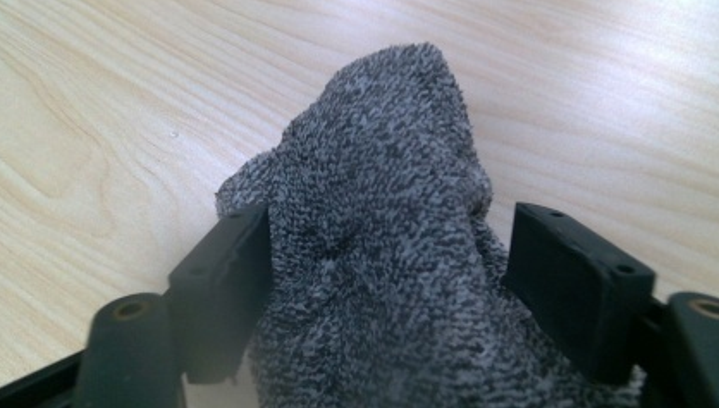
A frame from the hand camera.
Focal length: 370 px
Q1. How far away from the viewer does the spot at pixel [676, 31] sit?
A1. Looks like 18 cm.

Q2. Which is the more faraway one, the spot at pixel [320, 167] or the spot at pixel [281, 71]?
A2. The spot at pixel [281, 71] is further.

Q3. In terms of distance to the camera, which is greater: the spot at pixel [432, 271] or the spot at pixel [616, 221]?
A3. the spot at pixel [616, 221]

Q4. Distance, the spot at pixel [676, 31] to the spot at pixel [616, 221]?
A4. Roughly 11 cm.

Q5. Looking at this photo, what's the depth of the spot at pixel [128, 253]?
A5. Somewhere near 14 cm.

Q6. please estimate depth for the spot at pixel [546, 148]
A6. I'd say 15 cm.

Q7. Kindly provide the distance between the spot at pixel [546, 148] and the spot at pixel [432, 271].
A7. ~11 cm

